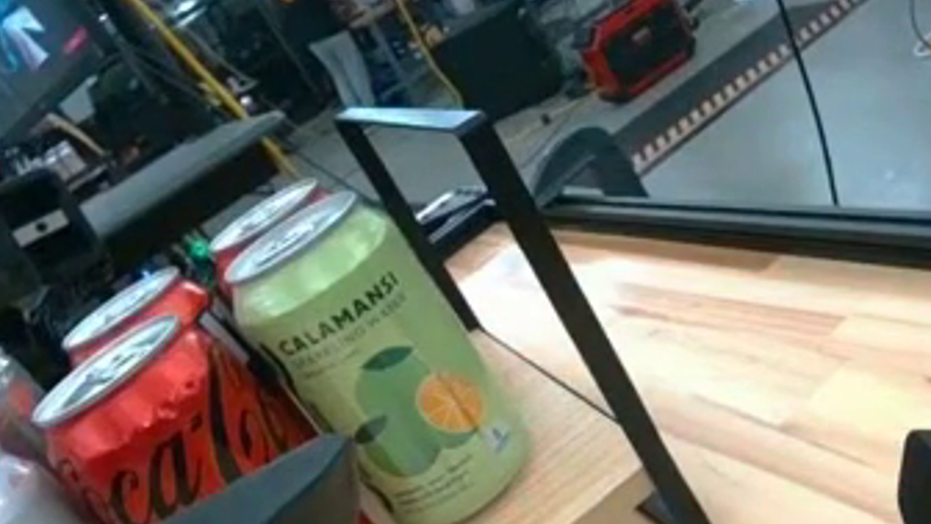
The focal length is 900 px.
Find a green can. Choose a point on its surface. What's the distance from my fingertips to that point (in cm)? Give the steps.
Where the fingertips would meet: pixel (644, 463), depth: about 10.9 cm
Green can: pixel (344, 309), depth: about 29.8 cm
Forward = object depth - fingertip depth = 29.8 - 10.9 = 18.9 cm
Right of the fingertips: about -8.1 cm
Down from the fingertips: about -1.9 cm
Total distance = sqrt(forward^2 + right^2 + down^2) = sqrt(18.9^2 + (-8.1)^2 + (-1.9)^2) = 20.7 cm
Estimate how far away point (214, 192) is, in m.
1.101
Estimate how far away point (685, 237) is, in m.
0.559
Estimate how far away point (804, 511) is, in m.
0.319
